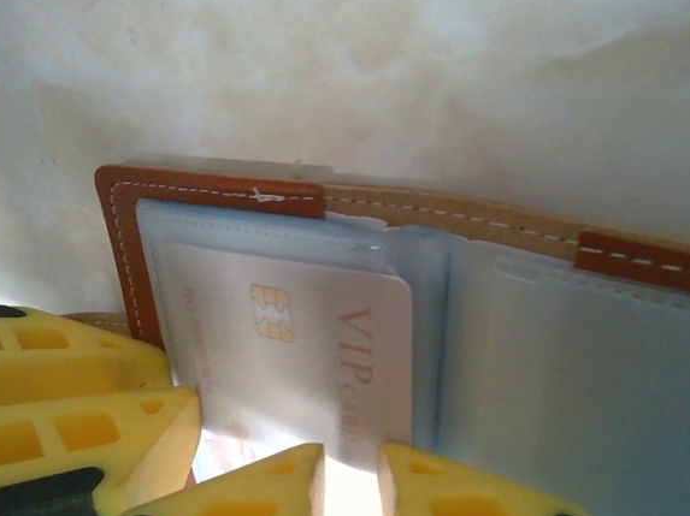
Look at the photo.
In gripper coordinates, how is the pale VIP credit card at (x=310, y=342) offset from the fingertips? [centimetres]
0.8 cm left / 2.4 cm up / 0.7 cm forward
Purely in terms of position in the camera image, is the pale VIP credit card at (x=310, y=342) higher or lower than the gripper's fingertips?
higher
